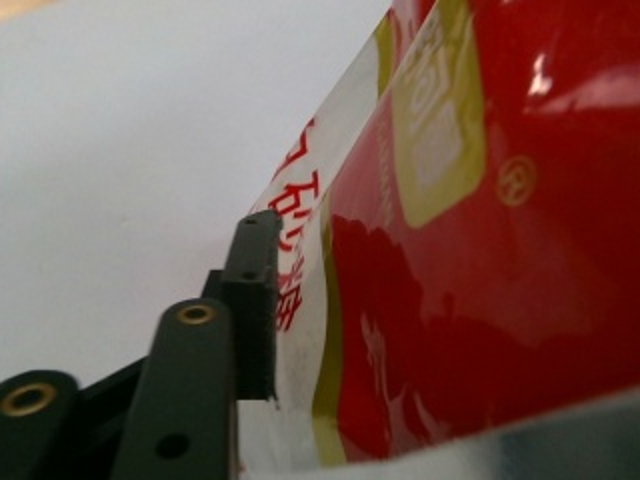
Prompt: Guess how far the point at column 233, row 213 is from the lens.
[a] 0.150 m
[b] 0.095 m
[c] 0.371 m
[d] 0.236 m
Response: d

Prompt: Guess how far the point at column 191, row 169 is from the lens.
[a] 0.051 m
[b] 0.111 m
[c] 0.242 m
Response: c

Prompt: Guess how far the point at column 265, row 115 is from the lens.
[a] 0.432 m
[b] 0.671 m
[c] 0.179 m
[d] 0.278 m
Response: d

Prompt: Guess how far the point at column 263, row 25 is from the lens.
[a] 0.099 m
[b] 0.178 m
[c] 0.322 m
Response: c

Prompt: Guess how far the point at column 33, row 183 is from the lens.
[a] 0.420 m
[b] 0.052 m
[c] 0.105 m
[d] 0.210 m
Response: d

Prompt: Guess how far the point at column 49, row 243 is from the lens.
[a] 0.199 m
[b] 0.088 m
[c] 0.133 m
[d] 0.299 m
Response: a

